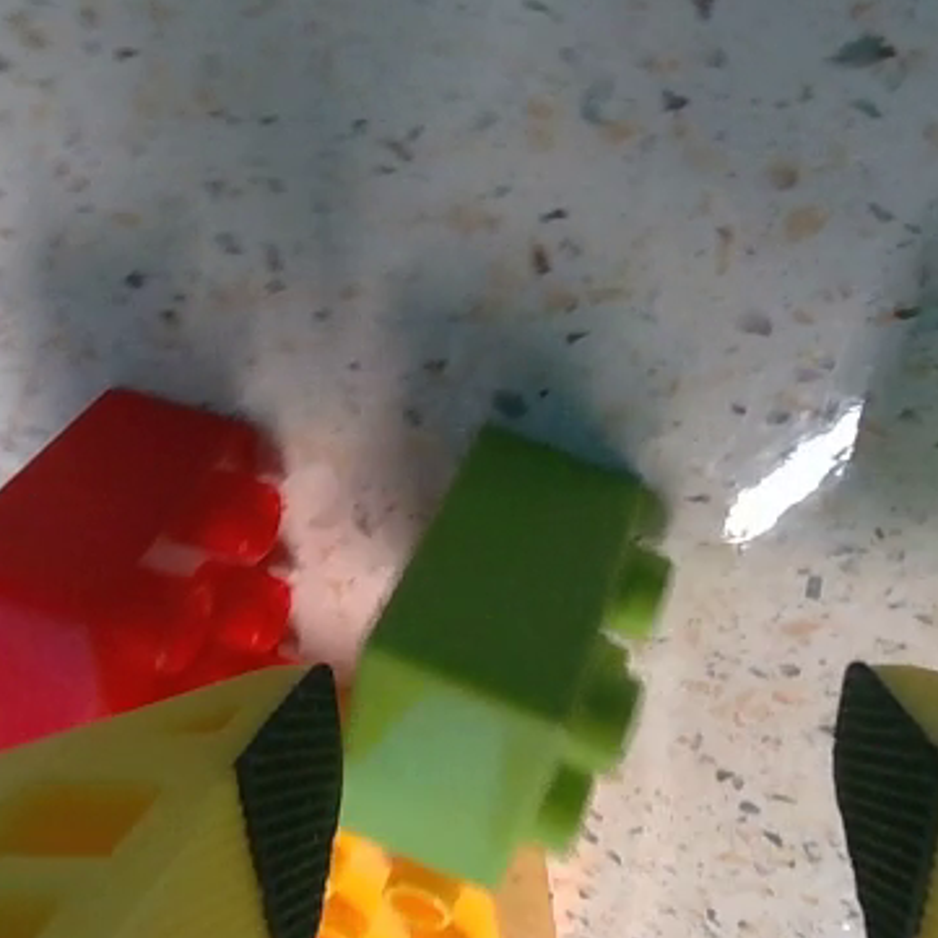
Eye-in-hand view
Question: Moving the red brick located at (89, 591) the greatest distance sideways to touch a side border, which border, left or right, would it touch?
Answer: right

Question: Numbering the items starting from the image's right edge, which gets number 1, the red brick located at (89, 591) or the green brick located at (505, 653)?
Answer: the green brick

